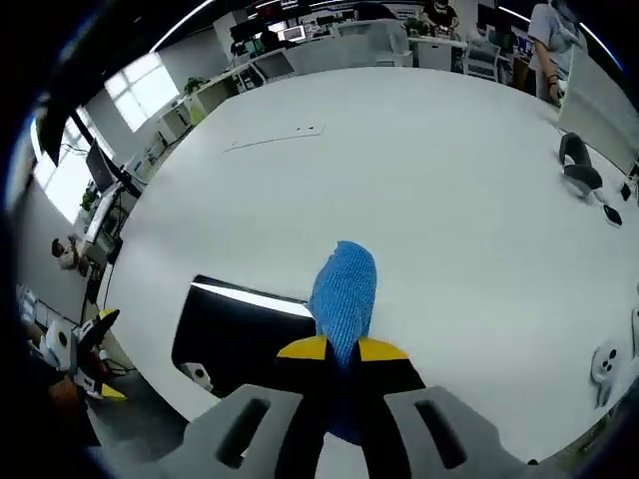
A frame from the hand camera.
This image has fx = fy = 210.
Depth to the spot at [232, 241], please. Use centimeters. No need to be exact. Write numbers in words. thirty centimetres
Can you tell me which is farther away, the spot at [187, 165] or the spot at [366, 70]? the spot at [366, 70]
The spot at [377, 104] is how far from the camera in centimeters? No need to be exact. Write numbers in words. forty-two centimetres
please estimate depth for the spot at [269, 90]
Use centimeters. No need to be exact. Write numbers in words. sixty-eight centimetres
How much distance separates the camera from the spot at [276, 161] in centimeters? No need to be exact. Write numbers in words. thirty-eight centimetres
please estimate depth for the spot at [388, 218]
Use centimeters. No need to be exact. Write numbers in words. twenty-six centimetres
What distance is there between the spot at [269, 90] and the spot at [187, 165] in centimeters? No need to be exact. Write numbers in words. forty-eight centimetres
